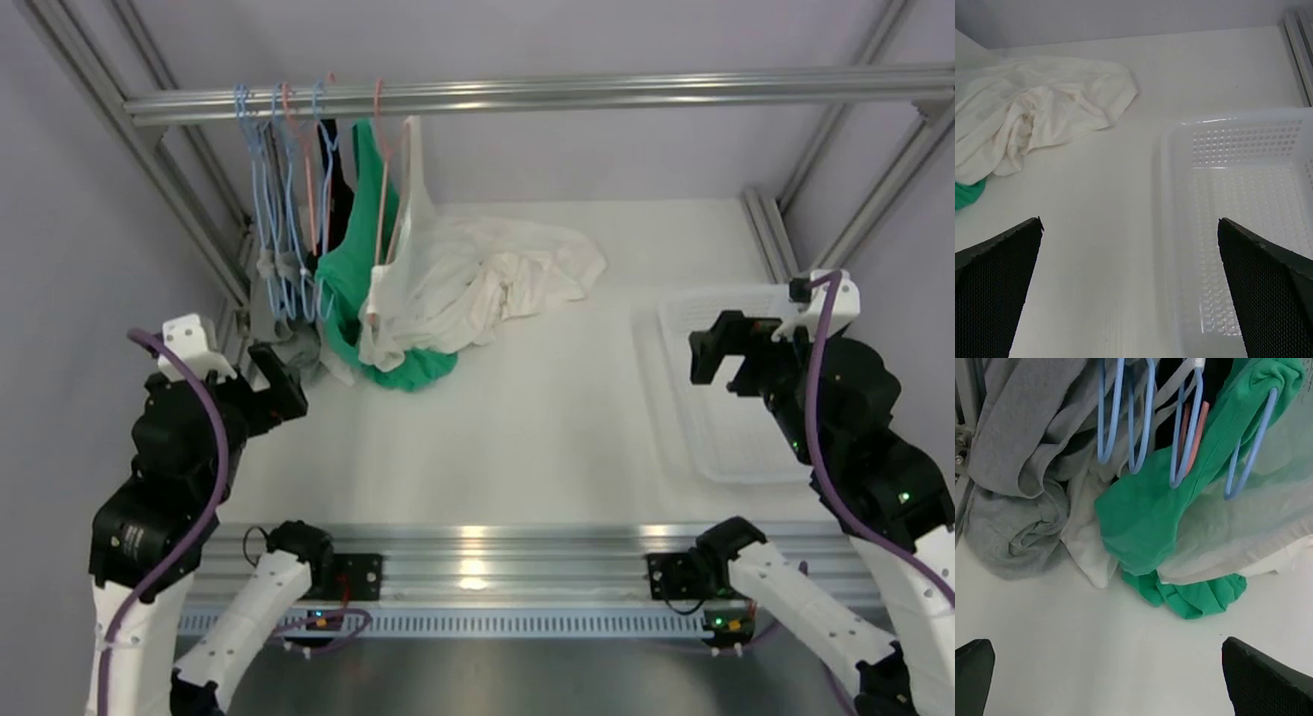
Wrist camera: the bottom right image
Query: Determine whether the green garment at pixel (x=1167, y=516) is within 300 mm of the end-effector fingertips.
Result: yep
